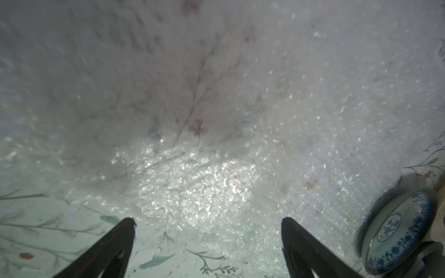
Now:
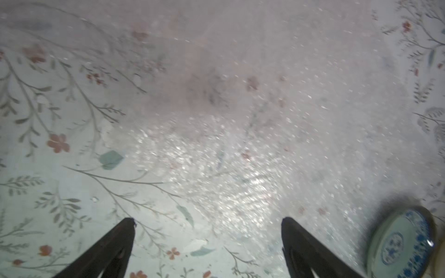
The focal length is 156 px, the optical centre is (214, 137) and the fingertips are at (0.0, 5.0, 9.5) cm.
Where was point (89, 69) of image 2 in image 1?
out of view
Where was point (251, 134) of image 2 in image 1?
[200, 97]
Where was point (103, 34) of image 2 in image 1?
out of view
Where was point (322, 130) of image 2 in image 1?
[313, 75]
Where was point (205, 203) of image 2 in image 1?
[146, 209]
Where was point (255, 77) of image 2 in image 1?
out of view
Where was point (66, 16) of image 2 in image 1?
out of view
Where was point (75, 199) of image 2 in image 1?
out of view
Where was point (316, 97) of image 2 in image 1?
[305, 16]
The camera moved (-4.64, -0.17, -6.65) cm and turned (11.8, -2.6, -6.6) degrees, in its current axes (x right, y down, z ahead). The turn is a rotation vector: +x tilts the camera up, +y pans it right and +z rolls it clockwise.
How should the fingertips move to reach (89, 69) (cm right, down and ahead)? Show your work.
In image 1: out of view, so can't triangulate
Estimated depth ≈ 14.1 cm
Right of the camera ≈ -11.3 cm
Down from the camera ≈ -5.8 cm
From the fingertips = (right, down, depth) - fingertips = (-11.3, -5.8, 14.1) - (0.0, 5.0, 9.5) = (-11.3, -10.8, 4.6) cm
Would the fingertips close on that exact spot? no
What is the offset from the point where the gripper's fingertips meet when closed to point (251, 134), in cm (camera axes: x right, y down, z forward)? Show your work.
In image 1: (200, 97)
Lens distortion: small
With the camera's turn undone = (200, 97) rotated by (-11.8, 2.6, 6.6) degrees = (210, 129)
Parallax in x = 210 - 251 = -41 px
Pixels from centre = 210 - 214 = -4 px
Depth = (focal length × move right - pixels from centre × move ahead) / parallax = (156 × (-4.64) - (-4) × (-6.65)) / (-41) = (-723.84 - 26.6) / (-41) = -750.44 / (-41) = 18.3 cm
Right of the camera = (x - centre x) × depth / focal length = (251 - 214) × 18.3 / 156 = 4.3 cm
Down from the camera = (y - centre y) × depth / focal length = (134 - 137) × 18.3 / 156 = -0.4 cm
From the fingertips = (right, down, depth) - fingertips = (4.3, -0.4, 18.3) - (0.0, 5.0, 9.5) = (4.3, -5.4, 8.8) cm
Would the fingertips close on that exact spot? no
